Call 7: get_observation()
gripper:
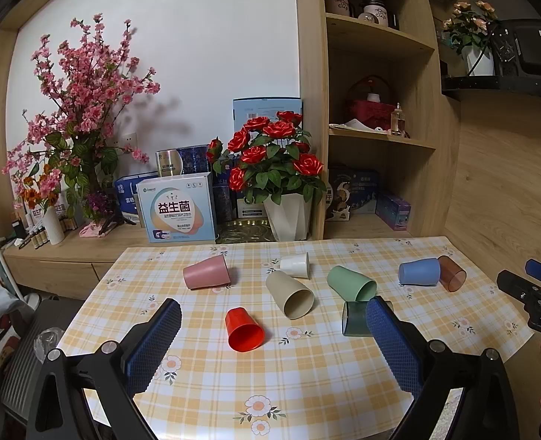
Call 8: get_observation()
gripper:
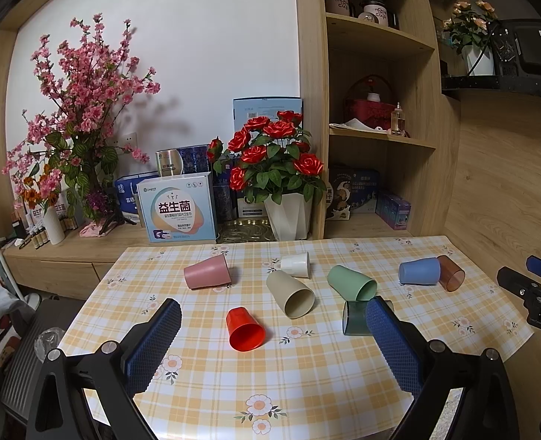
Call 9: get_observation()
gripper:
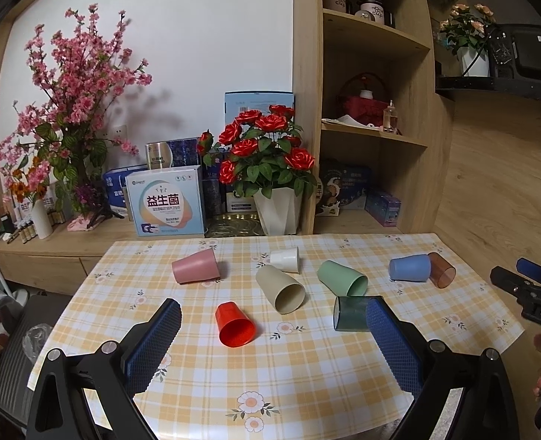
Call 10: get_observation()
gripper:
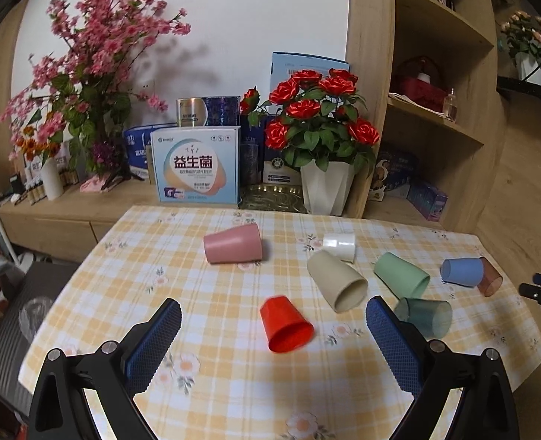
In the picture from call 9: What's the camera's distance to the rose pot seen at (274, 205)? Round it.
0.70 meters

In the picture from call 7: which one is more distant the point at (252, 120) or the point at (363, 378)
The point at (252, 120)

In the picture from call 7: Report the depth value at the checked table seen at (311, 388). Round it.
0.29 meters

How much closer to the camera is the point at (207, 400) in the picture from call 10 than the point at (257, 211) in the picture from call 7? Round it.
0.77 meters

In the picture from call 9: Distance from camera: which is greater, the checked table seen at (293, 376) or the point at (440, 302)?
The point at (440, 302)

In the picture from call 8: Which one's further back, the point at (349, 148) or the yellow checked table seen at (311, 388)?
The point at (349, 148)

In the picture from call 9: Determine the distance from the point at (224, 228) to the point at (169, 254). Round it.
0.26 meters

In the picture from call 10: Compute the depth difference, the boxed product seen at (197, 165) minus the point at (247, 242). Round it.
0.24 meters

